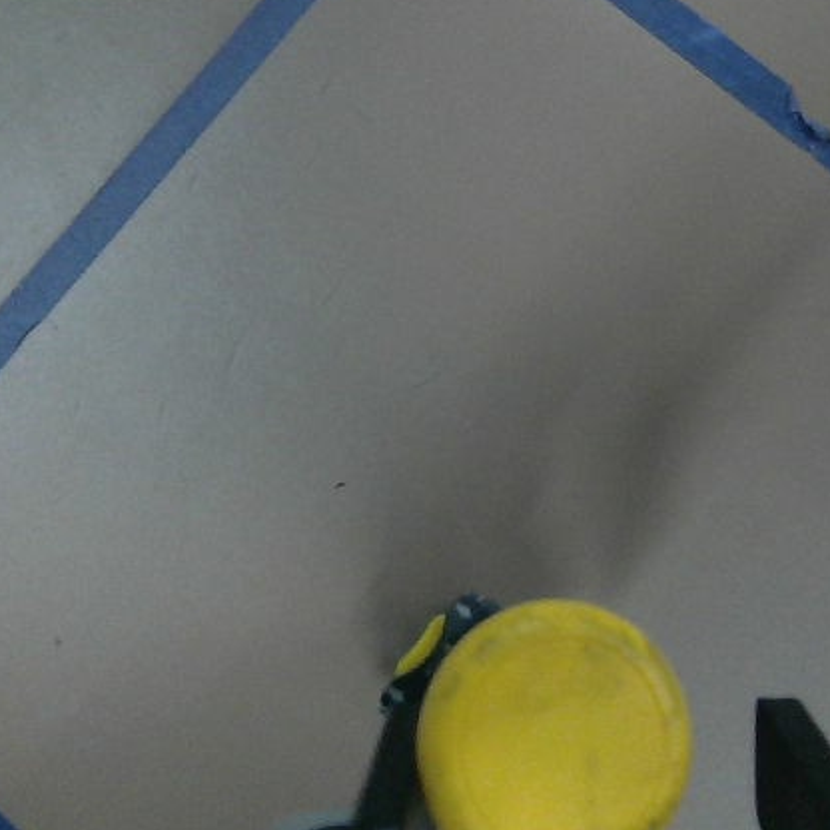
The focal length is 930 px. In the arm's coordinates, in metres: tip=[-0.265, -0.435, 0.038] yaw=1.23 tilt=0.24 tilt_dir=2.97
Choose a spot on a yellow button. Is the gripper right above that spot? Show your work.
Yellow button: at (553, 721)
Where the gripper would land: (593, 751)
Offset right in the picture ≈ -0.006 m
Offset up in the picture ≈ 0.011 m
Picture right, in the arm's axes = (cos(yaw), sin(yaw)) = (cos(1.23), sin(1.23)) = (0.334, 0.942)
Picture up, in the arm's axes = (-sin(yaw), cos(yaw)) = (-0.942, 0.334)
Move = offset right * picture right + offset up * picture up = -0.006 * (0.334, 0.942) + 0.011 * (-0.942, 0.334) = (-0.012, -0.002) m
Target = tip + move = (-0.265, -0.435) + (-0.012, -0.002) = (-0.277, -0.437) m
Distance to move = sqrt((-0.012)^2 + (-0.002)^2) = 0.012 m
Lined up (within 0.02 m)? 0.012 < 0.02, so yes
